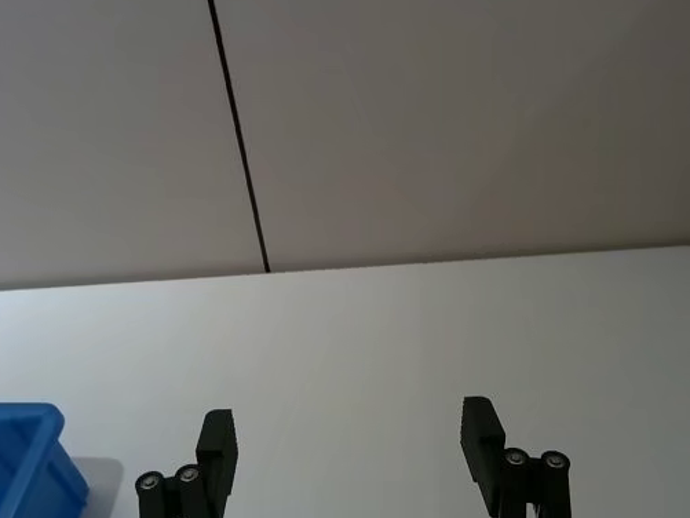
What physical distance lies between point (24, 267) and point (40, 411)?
0.878 ft

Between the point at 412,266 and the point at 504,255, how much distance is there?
0.087 metres

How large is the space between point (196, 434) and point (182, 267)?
192 mm

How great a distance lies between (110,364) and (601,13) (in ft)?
1.465

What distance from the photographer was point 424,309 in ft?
1.488

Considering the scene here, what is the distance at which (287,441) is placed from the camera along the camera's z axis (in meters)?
0.361

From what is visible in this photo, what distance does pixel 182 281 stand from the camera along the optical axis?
507mm

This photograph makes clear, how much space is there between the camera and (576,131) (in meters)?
0.432

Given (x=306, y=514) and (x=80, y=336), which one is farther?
(x=80, y=336)

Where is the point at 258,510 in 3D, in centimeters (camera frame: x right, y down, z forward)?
(-5.3, 15.4, 32.4)

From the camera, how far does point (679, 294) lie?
0.448m

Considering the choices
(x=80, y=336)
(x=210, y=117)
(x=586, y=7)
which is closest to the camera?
(x=586, y=7)

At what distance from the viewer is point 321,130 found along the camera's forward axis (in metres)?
0.434

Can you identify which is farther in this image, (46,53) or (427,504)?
(46,53)

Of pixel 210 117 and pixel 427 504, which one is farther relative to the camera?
pixel 210 117

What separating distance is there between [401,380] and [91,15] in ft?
1.122

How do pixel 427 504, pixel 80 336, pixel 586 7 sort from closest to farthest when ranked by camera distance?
pixel 427 504 < pixel 586 7 < pixel 80 336

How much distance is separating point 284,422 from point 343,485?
6.5cm

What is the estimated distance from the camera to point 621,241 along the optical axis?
49.4 centimetres

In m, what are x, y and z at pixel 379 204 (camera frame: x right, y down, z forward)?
(0.030, -0.047, 0.473)

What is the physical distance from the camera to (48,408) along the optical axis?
11.92 inches

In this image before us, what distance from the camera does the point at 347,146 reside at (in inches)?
17.38

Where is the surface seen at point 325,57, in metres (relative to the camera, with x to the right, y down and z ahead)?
(-0.014, -0.147, 0.400)
